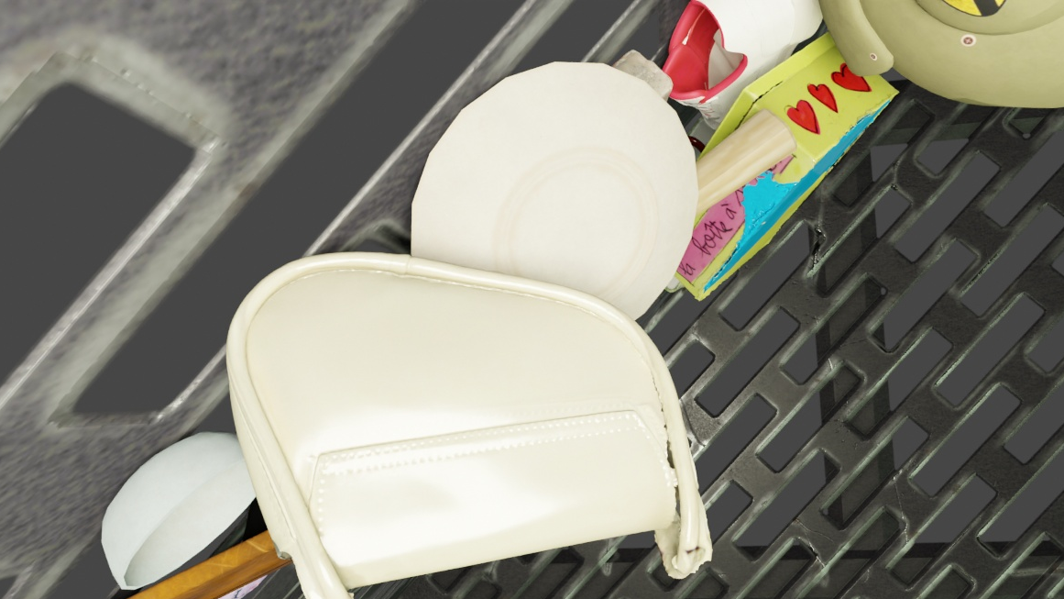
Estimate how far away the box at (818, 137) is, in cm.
70.4
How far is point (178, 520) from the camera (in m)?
0.467
